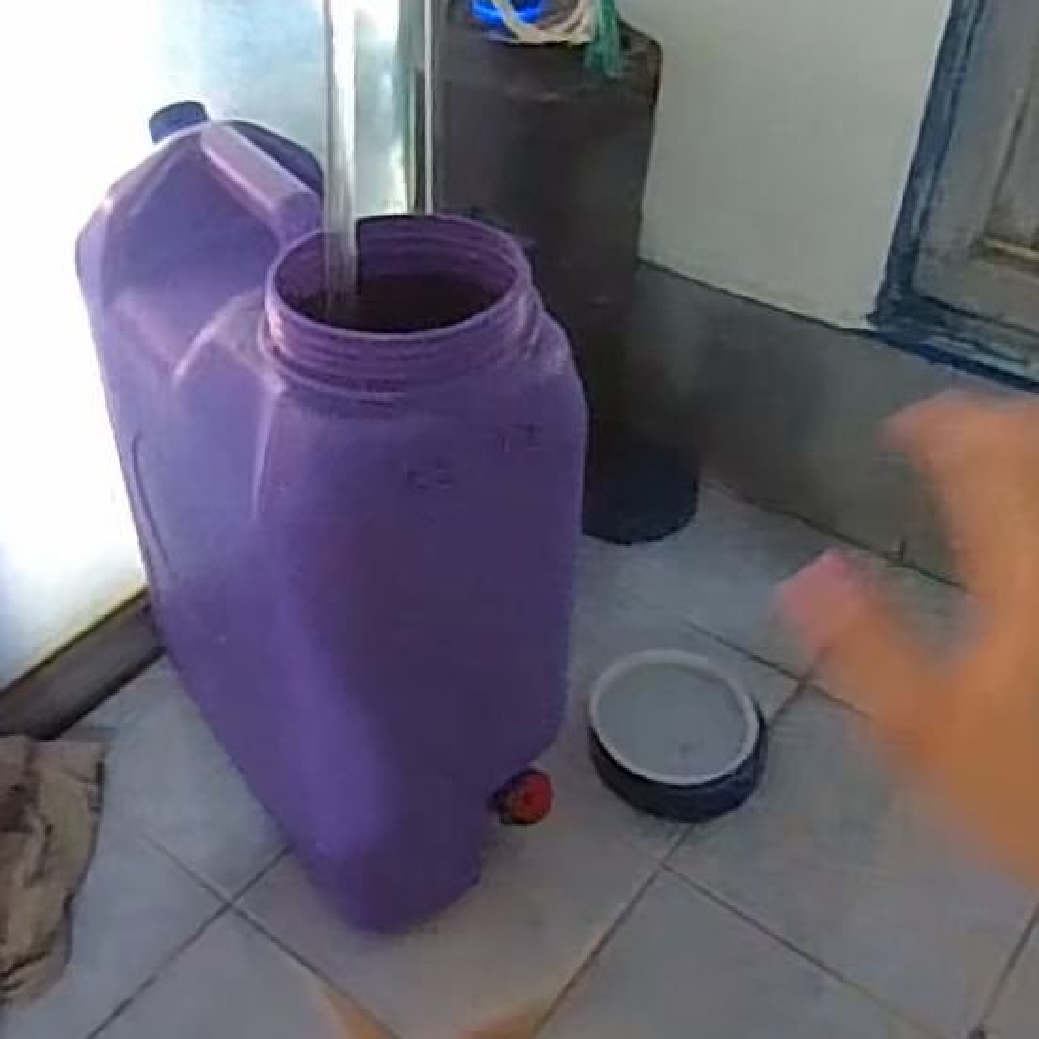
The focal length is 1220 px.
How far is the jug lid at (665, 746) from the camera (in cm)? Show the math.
Endpoints: (588, 735), (767, 735)
Actual size ≈ 12.4 cm
Size in pixels = 767 - 588 = 179 px
Depth = focal length × actual size / size in pixels = 1220 × 12.4 / 179 = 84.5 cm
